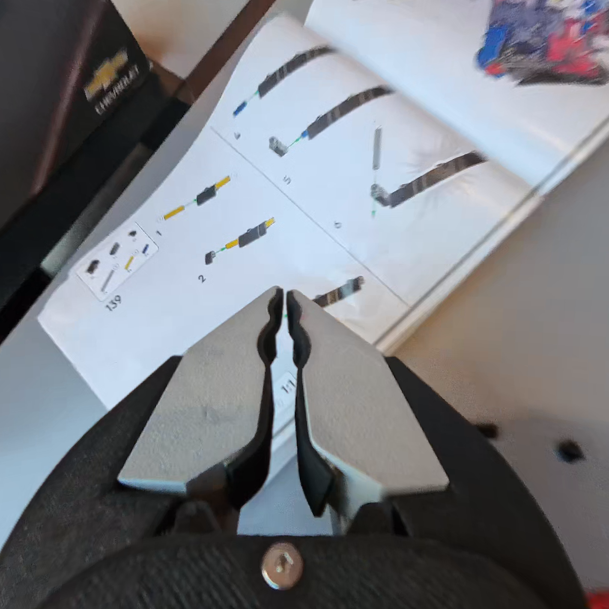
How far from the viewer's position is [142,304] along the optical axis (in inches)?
8.94

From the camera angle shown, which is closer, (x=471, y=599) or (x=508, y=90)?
(x=471, y=599)

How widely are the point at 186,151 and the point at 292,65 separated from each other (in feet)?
0.310

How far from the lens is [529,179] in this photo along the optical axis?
0.206 metres

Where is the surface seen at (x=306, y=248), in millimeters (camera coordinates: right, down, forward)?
(0, -32, 206)

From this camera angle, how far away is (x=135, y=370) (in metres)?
0.219

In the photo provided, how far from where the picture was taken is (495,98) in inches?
8.21

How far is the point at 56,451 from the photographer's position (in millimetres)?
218

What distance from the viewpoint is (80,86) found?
0.803 ft

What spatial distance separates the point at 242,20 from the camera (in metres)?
0.283

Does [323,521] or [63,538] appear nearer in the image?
[63,538]

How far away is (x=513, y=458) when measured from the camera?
0.194 m

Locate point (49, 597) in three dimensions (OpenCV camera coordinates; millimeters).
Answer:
(-36, 41, 44)

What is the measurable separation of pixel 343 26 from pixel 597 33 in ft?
0.521

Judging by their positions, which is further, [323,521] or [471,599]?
[323,521]

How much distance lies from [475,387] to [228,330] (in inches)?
6.44

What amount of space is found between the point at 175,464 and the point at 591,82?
0.930ft

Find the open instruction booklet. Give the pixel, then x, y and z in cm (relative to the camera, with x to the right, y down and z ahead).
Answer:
(276,203), at (-1.9, -6.0, 21.3)
